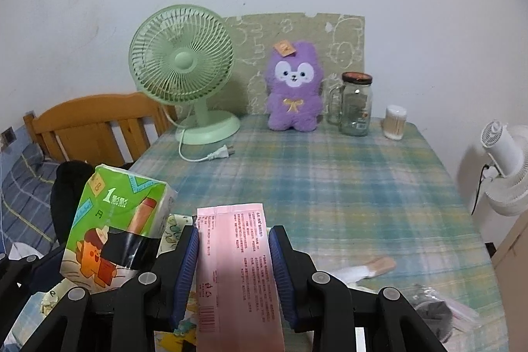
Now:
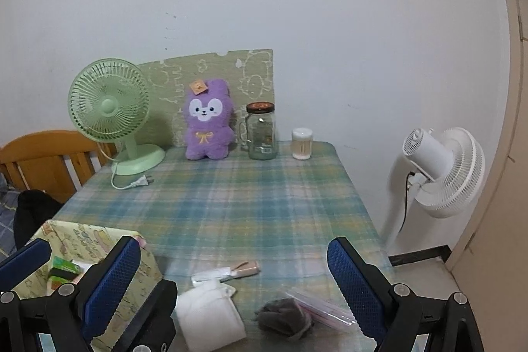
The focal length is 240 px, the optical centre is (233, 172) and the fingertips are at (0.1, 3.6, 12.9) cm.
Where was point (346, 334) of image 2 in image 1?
[466, 334]
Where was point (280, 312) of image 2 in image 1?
[435, 318]
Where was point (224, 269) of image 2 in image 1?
[360, 268]
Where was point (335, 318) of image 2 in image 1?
[468, 319]
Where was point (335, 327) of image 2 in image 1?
[462, 328]
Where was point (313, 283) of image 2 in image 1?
[436, 281]
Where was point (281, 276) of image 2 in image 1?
[408, 273]
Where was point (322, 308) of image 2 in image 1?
[457, 309]
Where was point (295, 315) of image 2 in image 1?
[447, 320]
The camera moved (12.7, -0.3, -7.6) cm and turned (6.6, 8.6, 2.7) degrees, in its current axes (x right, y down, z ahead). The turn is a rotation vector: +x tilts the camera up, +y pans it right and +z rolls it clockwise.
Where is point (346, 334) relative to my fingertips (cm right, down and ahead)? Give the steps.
Same point in image 1: (466, 334)
Lens distortion: too large to triangulate
Depth by eye ≈ 22.0 cm
Right of the camera ≈ 13.9 cm
Down from the camera ≈ 19.8 cm
Offset = (right, down, depth) - fingertips = (13.9, 19.8, 22.0) - (0.1, 3.6, 12.9) = (13.8, 16.2, 9.1) cm
Between the fingers? no
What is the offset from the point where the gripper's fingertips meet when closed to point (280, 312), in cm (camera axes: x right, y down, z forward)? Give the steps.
Same point in image 1: (435, 318)
Lens distortion: too large to triangulate
Depth by eye ≈ 21.8 cm
Right of the camera ≈ 4.9 cm
Down from the camera ≈ 14.7 cm
Offset = (right, down, depth) - fingertips = (4.9, 14.7, 21.8) - (0.1, 3.6, 12.9) = (4.8, 11.1, 8.9) cm
Between the fingers? no
